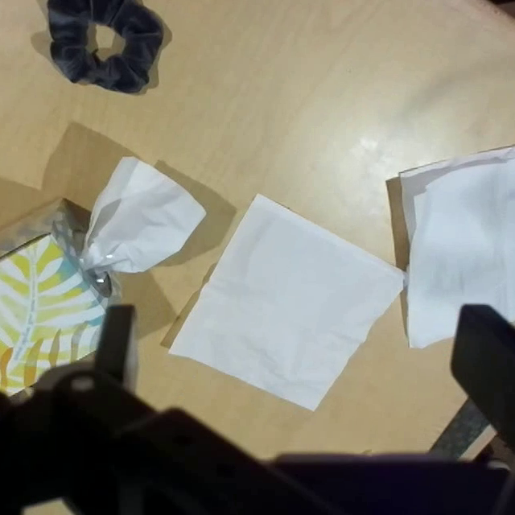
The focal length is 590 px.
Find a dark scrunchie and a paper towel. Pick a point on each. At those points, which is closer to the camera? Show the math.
Dark scrunchie: pixel (138, 42), depth ≈ 52.1 cm
Paper towel: pixel (286, 303), depth ≈ 65.5 cm
Comparison: 52.1 < 65.5
Closer: dark scrunchie
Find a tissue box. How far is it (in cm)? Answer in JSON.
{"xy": [24, 311], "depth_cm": 50.6}
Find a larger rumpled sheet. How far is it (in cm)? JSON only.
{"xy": [500, 239], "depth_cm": 64.0}
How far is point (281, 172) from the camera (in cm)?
59.9
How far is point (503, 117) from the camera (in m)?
0.598
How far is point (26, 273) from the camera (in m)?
0.491
